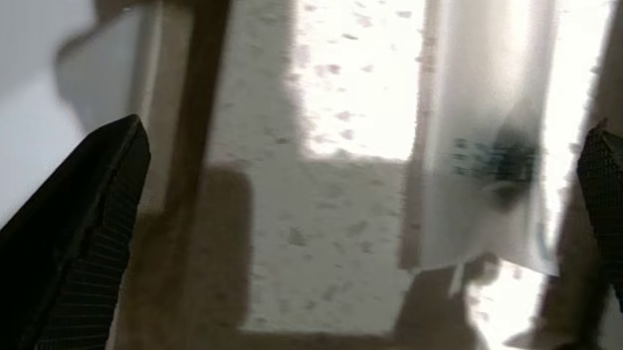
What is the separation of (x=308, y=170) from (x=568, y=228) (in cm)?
7.2

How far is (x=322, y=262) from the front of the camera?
17.7cm

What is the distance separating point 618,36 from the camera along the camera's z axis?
16.7cm

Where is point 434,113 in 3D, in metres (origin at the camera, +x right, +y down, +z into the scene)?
(0.033, -0.016, 0.171)

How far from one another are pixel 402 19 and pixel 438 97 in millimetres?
22

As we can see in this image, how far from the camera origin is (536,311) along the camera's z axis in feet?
0.586

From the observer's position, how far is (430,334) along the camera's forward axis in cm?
18.0

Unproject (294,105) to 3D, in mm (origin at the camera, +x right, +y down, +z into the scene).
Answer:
(-4, -19, 171)

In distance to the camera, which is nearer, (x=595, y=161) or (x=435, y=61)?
(x=595, y=161)

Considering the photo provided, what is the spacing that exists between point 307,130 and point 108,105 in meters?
0.343

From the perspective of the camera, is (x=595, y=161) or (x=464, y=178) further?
(x=464, y=178)

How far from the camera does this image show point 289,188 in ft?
0.570

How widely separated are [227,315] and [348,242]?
0.130 ft

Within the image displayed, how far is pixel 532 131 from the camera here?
17.1 centimetres

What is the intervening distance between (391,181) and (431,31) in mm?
41

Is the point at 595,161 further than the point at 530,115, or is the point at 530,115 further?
the point at 530,115

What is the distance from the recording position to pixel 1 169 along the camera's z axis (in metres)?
0.466

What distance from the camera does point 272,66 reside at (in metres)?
0.169

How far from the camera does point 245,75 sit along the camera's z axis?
16.9cm

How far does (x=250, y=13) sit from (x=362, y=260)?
0.237ft

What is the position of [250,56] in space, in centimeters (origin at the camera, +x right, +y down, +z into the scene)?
(-1.6, -3.1, 16.9)
